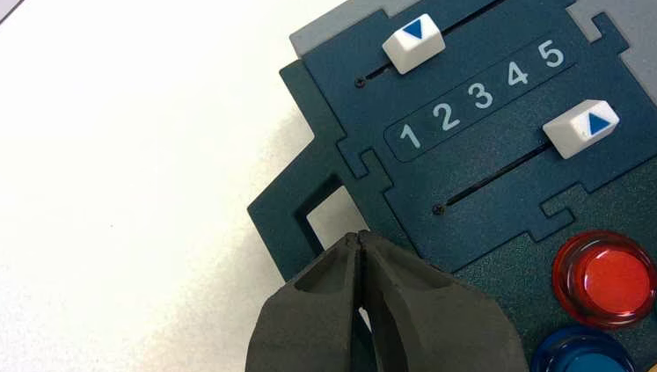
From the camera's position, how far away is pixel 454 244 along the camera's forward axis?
0.14 m

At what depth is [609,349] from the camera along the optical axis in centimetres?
12.4

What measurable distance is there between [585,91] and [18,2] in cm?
33.8

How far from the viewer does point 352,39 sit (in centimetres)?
15.0

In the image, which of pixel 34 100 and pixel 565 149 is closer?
pixel 565 149

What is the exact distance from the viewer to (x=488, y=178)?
0.14 m

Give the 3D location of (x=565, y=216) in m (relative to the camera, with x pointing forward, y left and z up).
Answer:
(0.134, -0.085, -0.011)

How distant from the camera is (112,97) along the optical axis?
24.3 cm

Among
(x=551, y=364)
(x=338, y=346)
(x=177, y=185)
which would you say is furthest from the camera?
(x=177, y=185)

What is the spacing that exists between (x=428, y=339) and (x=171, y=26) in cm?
24.9

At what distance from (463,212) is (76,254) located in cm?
22.6

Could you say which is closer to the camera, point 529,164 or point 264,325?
point 264,325

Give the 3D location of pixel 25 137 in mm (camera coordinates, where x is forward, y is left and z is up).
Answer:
(246, 196, 31)

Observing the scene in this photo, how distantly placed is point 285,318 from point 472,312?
38mm

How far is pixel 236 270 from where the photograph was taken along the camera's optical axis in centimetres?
22.6

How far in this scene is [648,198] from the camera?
0.13 meters

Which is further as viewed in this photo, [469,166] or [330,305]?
[469,166]

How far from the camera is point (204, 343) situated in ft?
0.73

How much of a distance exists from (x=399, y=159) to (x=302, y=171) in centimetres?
3.7

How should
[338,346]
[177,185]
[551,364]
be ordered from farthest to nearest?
[177,185]
[551,364]
[338,346]

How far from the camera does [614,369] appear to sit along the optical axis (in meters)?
0.12

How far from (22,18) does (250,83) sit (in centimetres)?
16.7

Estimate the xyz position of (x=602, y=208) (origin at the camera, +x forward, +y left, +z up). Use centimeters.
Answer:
(13.3, -9.7, -0.8)
